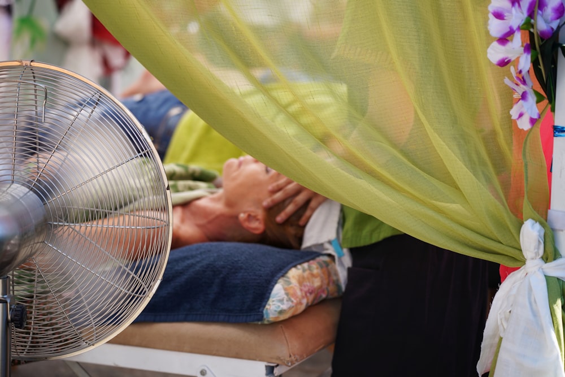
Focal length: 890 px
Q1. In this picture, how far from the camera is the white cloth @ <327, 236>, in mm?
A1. about 2409 millimetres

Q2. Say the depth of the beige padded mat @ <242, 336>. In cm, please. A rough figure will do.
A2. about 211 centimetres

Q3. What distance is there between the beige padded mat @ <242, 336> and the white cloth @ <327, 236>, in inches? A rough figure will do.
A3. about 17 inches

